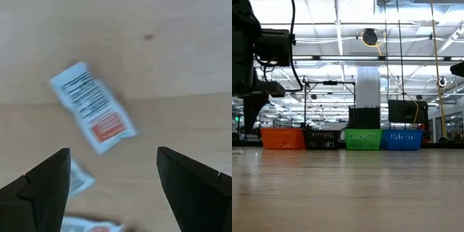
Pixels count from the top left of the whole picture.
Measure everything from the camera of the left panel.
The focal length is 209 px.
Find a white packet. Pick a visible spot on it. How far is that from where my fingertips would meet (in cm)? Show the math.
Where the fingertips would meet: pixel (112, 154), depth ≈ 11.0 cm
White packet: pixel (93, 107), depth ≈ 13.2 cm
Forward = object depth - fingertip depth = 13.2 - 11.0 = 2.2 cm
Right of the fingertips ≈ -1.0 cm
Down from the fingertips ≈ -2.6 cm
Total distance = √(forward² + right² + down²) = √(2.2² + (-1.0)² + (-2.6)²) = 3.5 cm
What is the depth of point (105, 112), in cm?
13.4
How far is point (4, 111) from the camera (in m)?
0.133
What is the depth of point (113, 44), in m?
0.120
